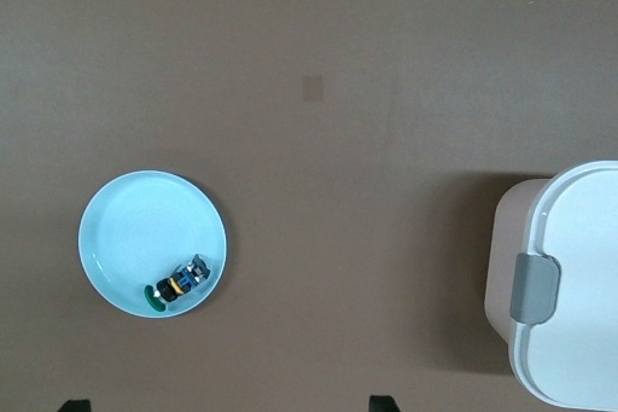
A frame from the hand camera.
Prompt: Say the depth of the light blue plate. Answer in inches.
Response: 23.5 inches.

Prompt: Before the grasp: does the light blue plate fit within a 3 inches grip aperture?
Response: No.

